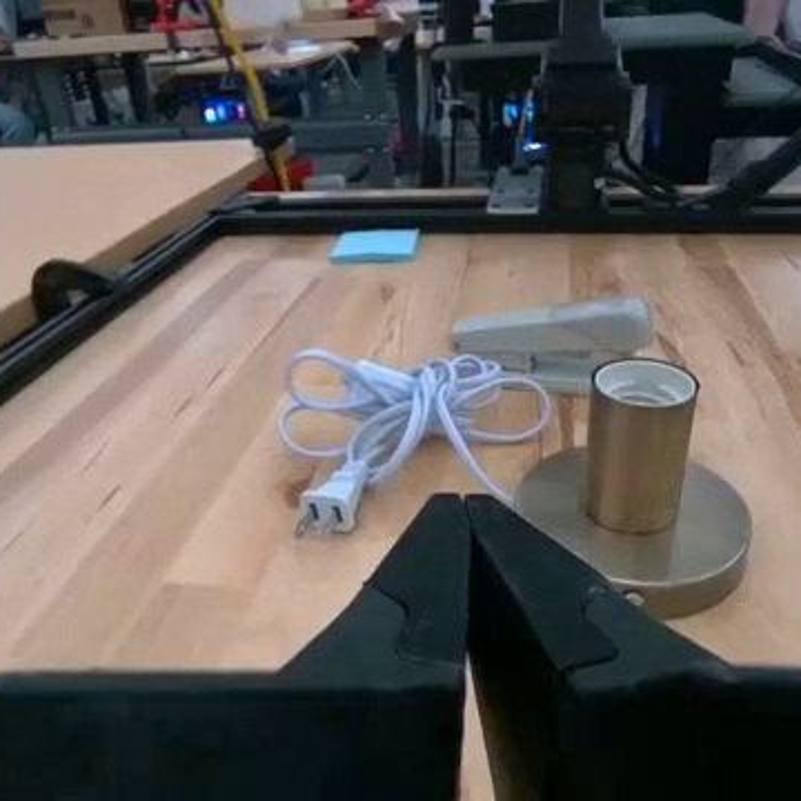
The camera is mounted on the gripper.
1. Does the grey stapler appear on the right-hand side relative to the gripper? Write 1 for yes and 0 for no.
1
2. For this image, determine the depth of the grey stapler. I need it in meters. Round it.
0.41
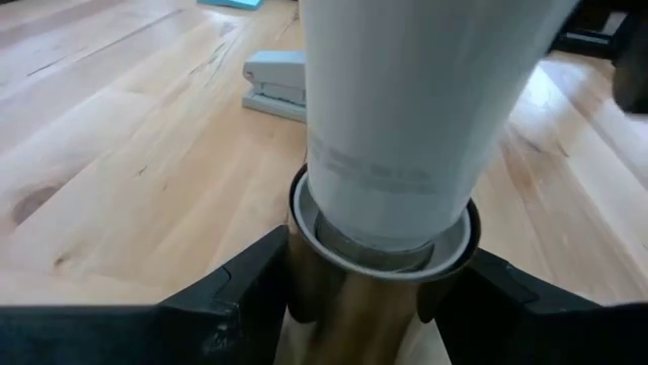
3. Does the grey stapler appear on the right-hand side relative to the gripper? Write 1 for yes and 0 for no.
0
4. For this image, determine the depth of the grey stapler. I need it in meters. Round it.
0.21
